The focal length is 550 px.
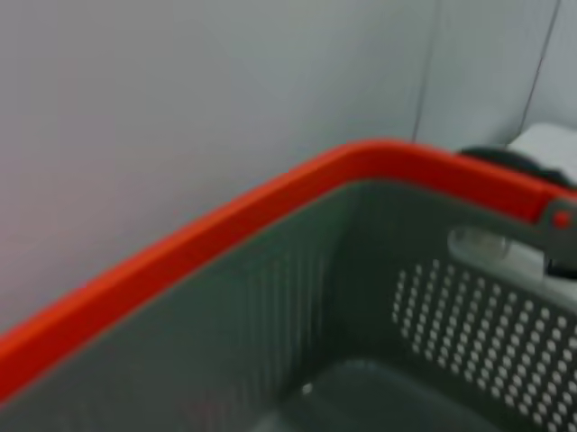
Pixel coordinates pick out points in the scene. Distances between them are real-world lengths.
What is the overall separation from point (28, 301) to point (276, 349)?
0.169 meters

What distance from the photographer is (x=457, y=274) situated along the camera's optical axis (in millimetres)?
362

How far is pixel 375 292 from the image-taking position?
400 millimetres

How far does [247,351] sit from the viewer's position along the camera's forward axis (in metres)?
0.350

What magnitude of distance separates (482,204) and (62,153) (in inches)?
9.16

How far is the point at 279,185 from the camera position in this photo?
0.307m

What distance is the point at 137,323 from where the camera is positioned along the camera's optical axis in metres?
0.265

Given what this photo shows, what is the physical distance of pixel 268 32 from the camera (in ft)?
1.013

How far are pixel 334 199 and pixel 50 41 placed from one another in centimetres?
18.8

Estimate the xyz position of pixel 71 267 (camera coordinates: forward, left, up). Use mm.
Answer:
(275, 105, -24)

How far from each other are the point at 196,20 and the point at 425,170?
16.2 centimetres

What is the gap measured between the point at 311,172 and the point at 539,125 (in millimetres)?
591

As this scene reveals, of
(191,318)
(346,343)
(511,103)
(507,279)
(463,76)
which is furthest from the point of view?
(511,103)

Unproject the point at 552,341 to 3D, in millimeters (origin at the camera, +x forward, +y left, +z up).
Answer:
(342, -166, -75)

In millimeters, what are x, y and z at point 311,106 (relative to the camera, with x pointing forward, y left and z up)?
(367, -19, 76)

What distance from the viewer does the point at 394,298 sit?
0.399 m

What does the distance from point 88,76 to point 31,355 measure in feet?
0.392

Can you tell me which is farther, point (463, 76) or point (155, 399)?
point (463, 76)

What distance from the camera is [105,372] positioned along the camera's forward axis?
0.861ft

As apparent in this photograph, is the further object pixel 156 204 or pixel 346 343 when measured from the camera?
pixel 346 343

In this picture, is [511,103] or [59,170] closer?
[59,170]

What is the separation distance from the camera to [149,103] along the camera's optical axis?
0.878 feet

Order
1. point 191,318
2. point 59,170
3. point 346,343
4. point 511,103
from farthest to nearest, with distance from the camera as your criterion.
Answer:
point 511,103 > point 346,343 > point 191,318 > point 59,170
